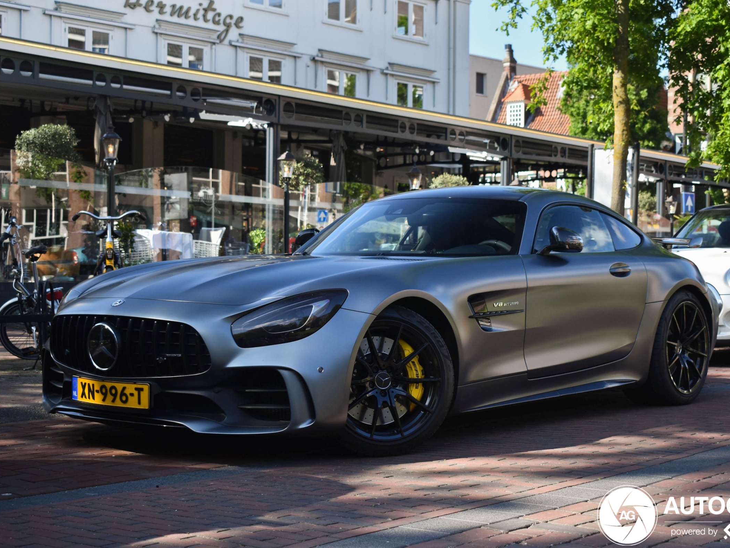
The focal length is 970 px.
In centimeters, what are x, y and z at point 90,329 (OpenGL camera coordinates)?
(-138, -28, -493)

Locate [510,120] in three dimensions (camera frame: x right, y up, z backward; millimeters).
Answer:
(9538, 10057, -63646)

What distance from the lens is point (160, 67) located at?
20112mm

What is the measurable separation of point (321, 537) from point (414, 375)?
1.69m

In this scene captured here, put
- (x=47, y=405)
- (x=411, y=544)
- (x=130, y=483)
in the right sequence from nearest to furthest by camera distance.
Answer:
(x=411, y=544), (x=130, y=483), (x=47, y=405)

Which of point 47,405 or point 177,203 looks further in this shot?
point 177,203

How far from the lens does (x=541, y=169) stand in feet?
126

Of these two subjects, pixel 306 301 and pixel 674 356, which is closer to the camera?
pixel 306 301

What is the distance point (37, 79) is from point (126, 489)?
50.9 ft

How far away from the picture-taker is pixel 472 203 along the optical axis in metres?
6.06

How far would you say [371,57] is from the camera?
113ft

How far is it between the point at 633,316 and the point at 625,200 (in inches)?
483

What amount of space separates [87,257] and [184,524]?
522 inches

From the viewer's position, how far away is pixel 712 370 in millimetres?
9109

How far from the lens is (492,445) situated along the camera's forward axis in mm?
5256

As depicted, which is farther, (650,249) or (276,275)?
(650,249)

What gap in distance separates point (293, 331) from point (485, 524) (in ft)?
4.71

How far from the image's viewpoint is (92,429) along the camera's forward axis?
5.85m

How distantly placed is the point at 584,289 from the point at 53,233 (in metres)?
12.0

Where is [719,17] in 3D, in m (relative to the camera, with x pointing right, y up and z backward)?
(6.14, 4.45, -16.82)

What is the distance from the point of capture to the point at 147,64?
19.9 meters

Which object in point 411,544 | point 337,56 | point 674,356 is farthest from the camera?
point 337,56

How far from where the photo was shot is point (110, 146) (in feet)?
52.2
